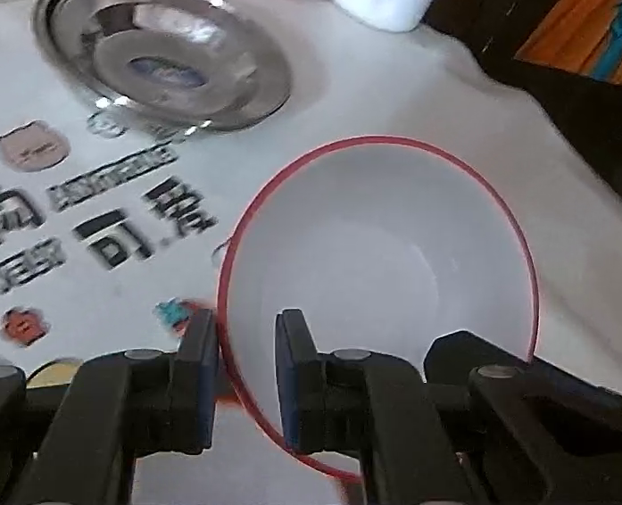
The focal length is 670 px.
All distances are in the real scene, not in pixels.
The direct distance between point (500, 74) and point (196, 393) works out to 100 cm.
In the real scene, point (53, 485) and point (258, 82) are separated by 37 cm, point to point.
The range from the camera to point (30, 129) is 33 cm.
The estimated distance from point (30, 129) to point (79, 194) is 5 cm.
From where the picture was taken, point (526, 39) is about 96 cm away.
Of point (53, 485) and point (196, 393), the one with the larger depth is point (196, 393).
